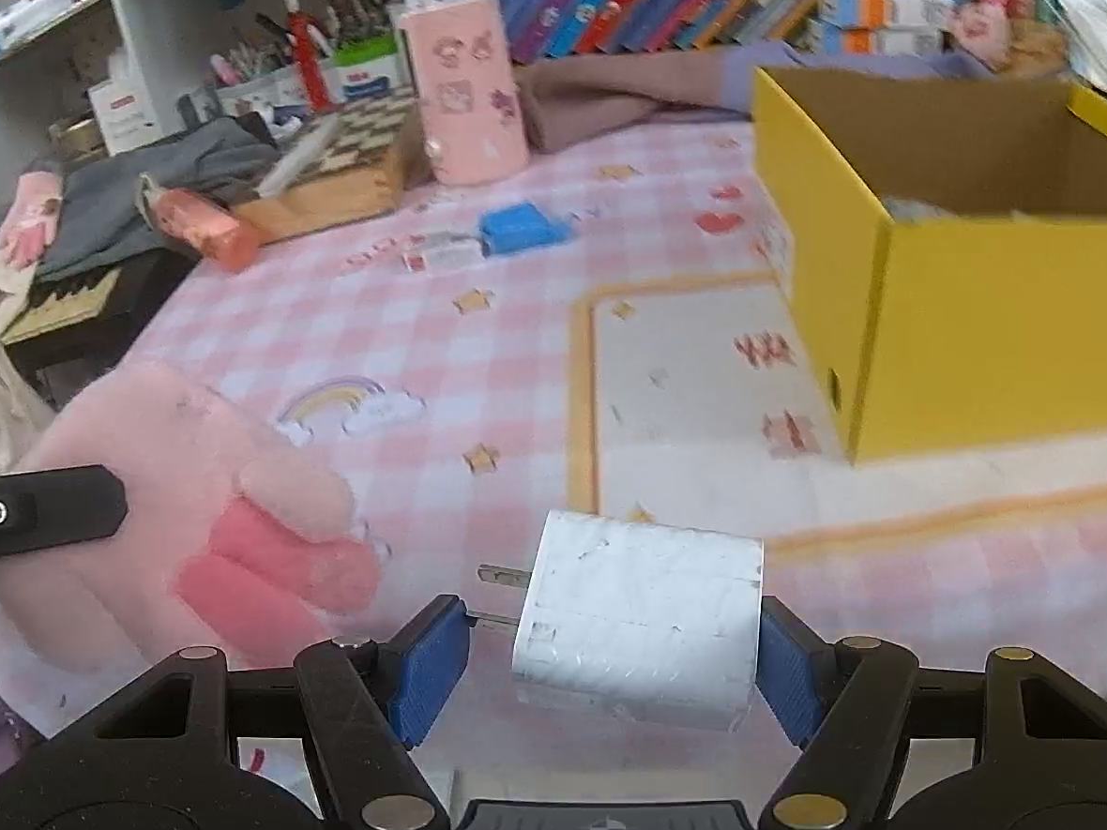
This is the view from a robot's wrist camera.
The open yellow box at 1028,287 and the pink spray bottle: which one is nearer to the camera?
the open yellow box
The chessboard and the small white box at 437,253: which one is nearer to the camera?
the small white box
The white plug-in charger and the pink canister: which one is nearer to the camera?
the white plug-in charger
